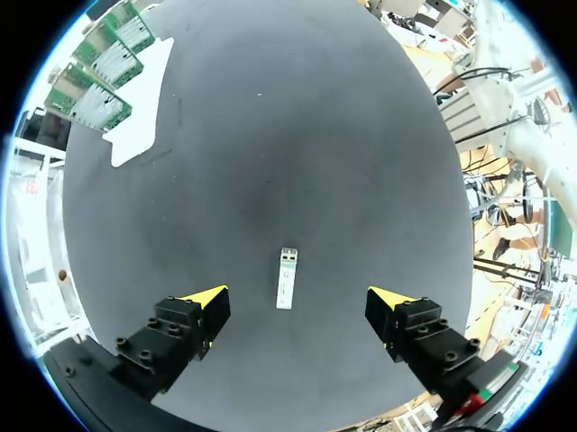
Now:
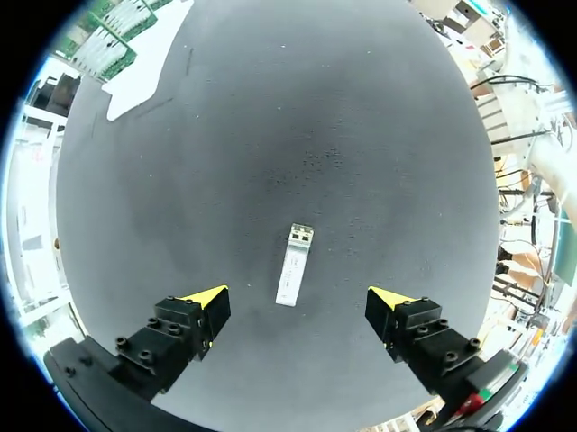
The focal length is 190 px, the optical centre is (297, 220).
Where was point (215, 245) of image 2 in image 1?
[225, 268]
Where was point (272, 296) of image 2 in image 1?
[273, 302]
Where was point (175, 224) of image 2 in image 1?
[191, 255]
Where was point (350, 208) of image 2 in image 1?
[327, 229]
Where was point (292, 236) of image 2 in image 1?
[282, 257]
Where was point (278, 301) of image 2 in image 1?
[278, 305]
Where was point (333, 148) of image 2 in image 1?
[308, 183]
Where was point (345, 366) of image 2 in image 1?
[344, 358]
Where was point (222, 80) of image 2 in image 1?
[212, 130]
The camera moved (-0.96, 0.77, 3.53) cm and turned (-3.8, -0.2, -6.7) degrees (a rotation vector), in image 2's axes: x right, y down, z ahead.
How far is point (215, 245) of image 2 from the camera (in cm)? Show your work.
Match in image 1: (225, 268)
Lens distortion: too large to triangulate
Depth: about 11.9 cm
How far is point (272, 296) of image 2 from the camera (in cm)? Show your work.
Match in image 1: (273, 302)
Lens distortion: too large to triangulate
Depth: about 12.1 cm
